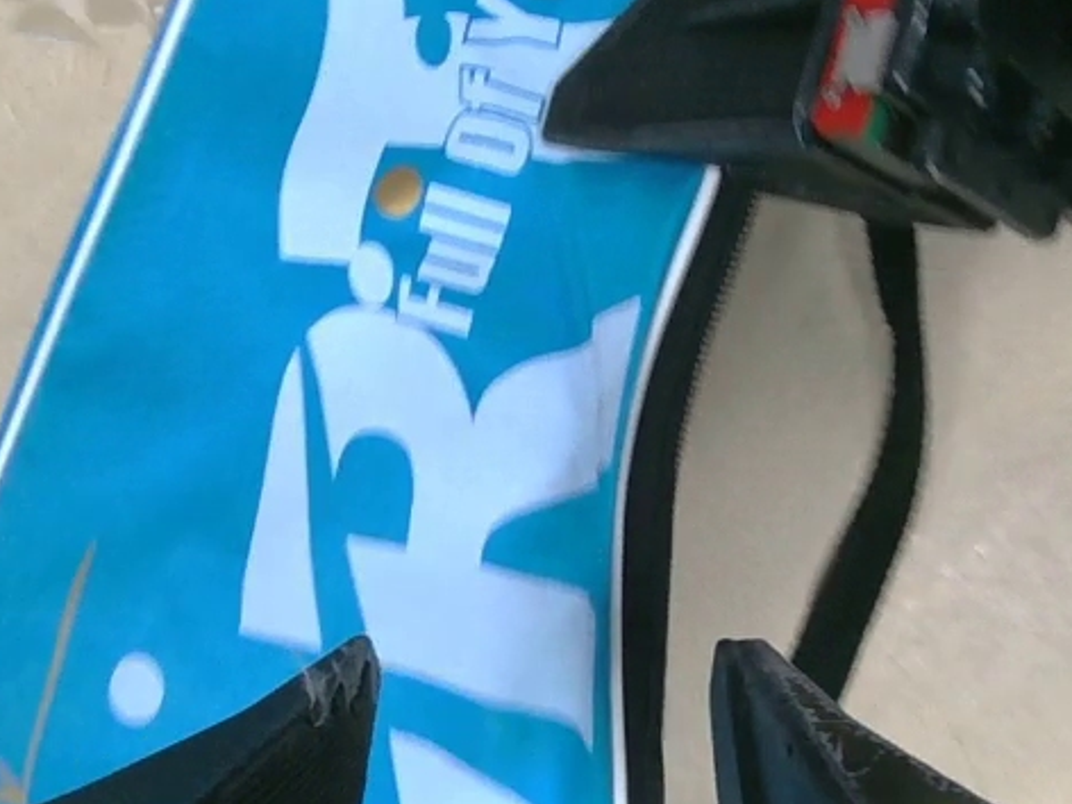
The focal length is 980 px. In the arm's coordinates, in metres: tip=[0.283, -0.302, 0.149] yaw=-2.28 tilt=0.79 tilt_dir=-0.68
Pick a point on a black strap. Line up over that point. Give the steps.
Black strap: at (852, 582)
Where the gripper would land: (597, 565)
Error right in the picture ~ 0.073 m
Error up in the picture ~ -0.004 m
Picture right, in the arm's axes = (cos(yaw), sin(yaw)) = (cos(-2.28), sin(-2.28)) = (-0.651, -0.759)
Picture up, in the arm's axes = (-sin(yaw), cos(yaw)) = (0.759, -0.651)
Move = error right * picture right + error up * picture up = 0.073 * (-0.651, -0.759) + (-0.004) * (0.759, -0.651) = (-0.051, -0.053) m
Goal = tip + move = (0.283, -0.302) + (-0.051, -0.053) = (0.232, -0.355) m
Length of the move = sqrt((-0.051)**2 + (-0.053)**2) = 0.074 m
Lined up already (within 0.02 m)? 0.074 >= 0.02, so no
